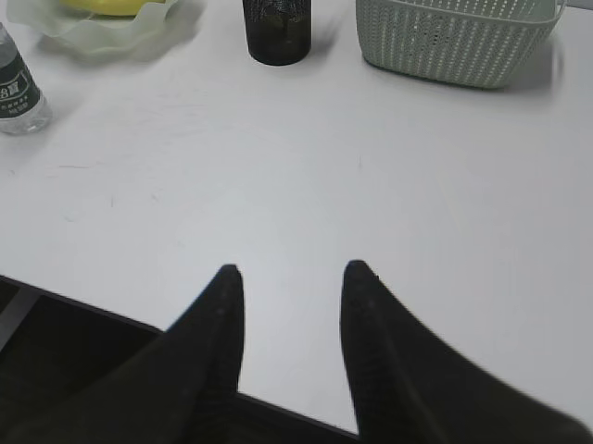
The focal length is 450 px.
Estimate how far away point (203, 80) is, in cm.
50.9
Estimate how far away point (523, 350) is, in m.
0.33
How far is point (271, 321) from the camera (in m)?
0.35
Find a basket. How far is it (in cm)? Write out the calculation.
Pixel: (461, 42)
Edge pixels: (360, 44), (538, 44)
Size in pixels = 538 - 360 = 178 px
True size: about 17.4 cm
Distance = focal length * true size / size in pixels = 450 * 17.4 / 178 = 44.0 cm
